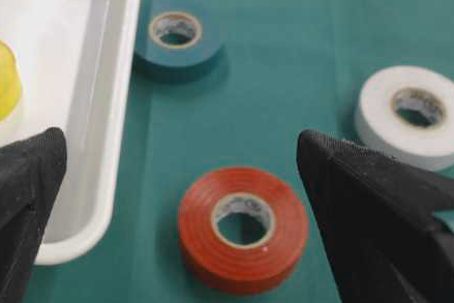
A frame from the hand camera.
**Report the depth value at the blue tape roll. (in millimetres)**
Roughly 449 millimetres.

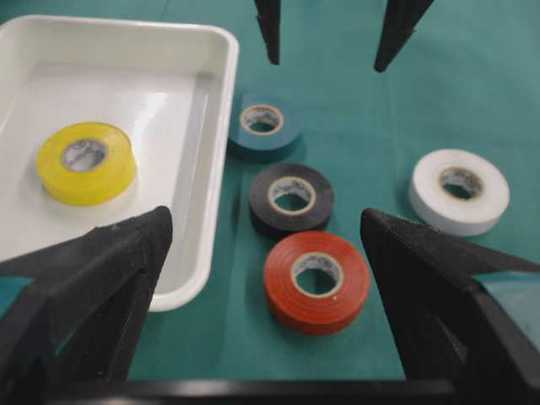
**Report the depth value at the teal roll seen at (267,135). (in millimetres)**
Roughly 455 millimetres.

